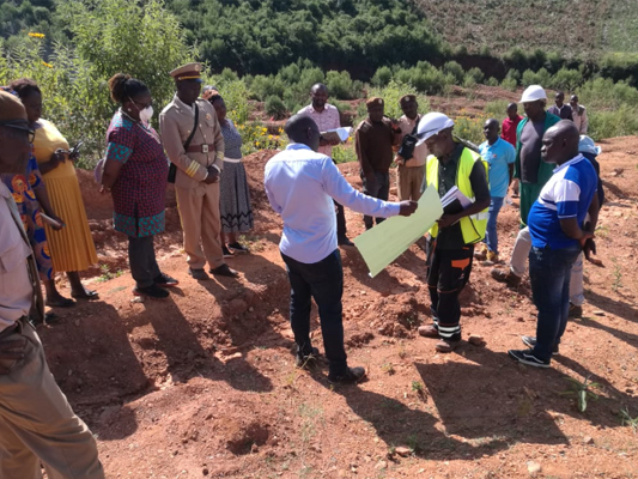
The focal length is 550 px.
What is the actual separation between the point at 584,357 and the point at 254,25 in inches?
1410

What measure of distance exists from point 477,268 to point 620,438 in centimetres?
303

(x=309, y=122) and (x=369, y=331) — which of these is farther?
(x=369, y=331)

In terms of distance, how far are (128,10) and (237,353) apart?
6006 mm

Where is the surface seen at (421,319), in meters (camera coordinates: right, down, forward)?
(0.98, 0.76, 5.29)

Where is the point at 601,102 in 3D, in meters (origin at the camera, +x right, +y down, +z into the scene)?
(12.39, -6.02, 24.47)

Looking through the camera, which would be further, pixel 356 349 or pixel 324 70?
pixel 324 70

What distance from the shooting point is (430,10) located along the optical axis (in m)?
43.8

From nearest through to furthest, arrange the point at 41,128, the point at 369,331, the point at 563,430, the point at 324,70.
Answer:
the point at 563,430, the point at 41,128, the point at 369,331, the point at 324,70

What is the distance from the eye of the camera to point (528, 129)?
18.4 ft

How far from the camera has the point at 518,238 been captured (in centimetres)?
566

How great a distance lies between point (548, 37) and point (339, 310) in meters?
41.6

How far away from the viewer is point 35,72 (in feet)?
25.6

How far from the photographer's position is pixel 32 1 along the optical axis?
3513cm

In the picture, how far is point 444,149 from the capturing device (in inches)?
157

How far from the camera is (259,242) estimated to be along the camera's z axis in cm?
661

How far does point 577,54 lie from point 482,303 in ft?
122

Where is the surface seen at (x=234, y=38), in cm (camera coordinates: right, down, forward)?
(-525, -1238, 3381)

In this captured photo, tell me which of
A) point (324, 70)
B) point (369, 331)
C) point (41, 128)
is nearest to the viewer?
point (41, 128)

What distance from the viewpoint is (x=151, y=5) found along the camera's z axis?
8.38m

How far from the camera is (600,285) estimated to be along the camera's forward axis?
6.40 meters

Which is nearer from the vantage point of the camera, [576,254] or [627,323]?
[576,254]

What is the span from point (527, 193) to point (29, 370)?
191 inches
